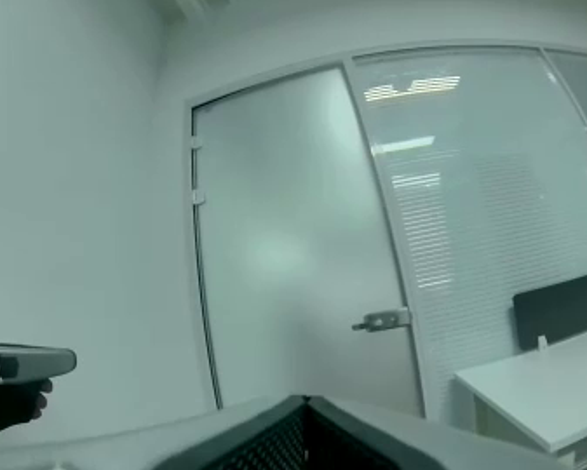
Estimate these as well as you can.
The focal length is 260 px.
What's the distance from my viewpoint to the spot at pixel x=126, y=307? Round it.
40 in

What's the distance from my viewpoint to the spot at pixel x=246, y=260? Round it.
45 in

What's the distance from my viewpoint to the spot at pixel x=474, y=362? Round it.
32 in

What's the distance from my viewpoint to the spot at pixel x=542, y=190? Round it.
35 in

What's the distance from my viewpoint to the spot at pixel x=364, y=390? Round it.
35 in

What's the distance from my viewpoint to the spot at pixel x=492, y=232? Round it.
36 in

